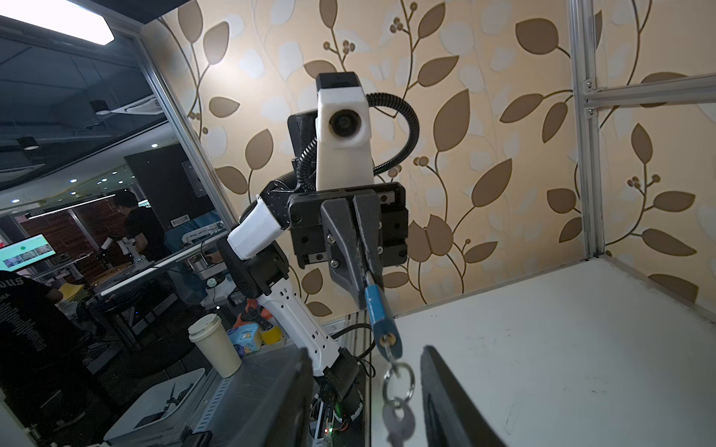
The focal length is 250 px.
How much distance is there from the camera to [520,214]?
0.77 meters

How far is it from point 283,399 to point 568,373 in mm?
649

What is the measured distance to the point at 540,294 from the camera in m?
0.69

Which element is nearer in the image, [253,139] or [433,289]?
[253,139]

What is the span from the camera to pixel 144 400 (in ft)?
3.90

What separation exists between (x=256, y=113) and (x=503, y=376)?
851mm

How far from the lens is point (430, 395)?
7.9 centimetres

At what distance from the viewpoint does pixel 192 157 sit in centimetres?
70.6

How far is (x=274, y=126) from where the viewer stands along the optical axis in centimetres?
69.9

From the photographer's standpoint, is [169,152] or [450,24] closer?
[450,24]

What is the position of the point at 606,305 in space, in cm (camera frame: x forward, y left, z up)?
(59.5, -56.6, -19.7)

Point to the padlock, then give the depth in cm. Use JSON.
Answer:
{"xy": [378, 310], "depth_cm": 12.1}

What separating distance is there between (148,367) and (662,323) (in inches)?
76.92

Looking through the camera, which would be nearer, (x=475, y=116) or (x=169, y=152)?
(x=475, y=116)

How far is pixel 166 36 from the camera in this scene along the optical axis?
0.64 meters

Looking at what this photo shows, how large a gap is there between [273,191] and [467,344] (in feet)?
1.92

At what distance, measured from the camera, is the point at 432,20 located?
0.62 m

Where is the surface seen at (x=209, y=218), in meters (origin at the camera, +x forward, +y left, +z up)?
(0.882, 0.558, -0.005)

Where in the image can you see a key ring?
[399,381]
